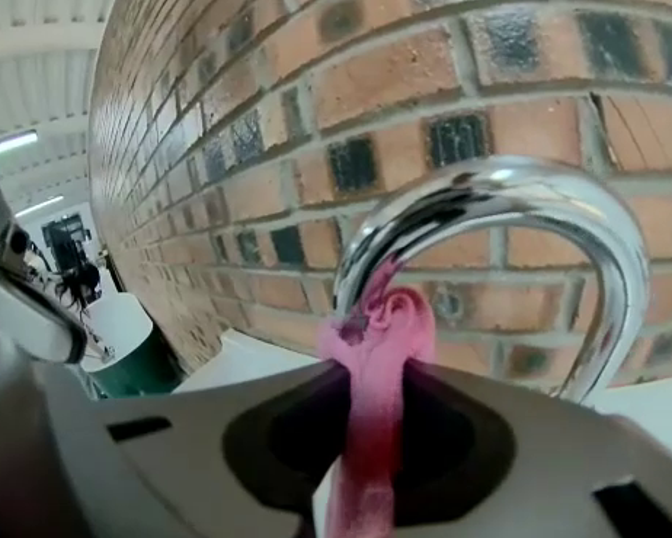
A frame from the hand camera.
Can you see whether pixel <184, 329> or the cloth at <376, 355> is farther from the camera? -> Pixel <184, 329>.
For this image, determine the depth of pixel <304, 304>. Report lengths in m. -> Roughly 0.270 m.
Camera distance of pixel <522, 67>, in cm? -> Roughly 6.8 cm.
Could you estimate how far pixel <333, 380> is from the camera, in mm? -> Roughly 88 mm.
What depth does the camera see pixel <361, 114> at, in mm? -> Roughly 137 mm.
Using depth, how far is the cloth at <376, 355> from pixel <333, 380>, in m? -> Roughly 0.021 m.
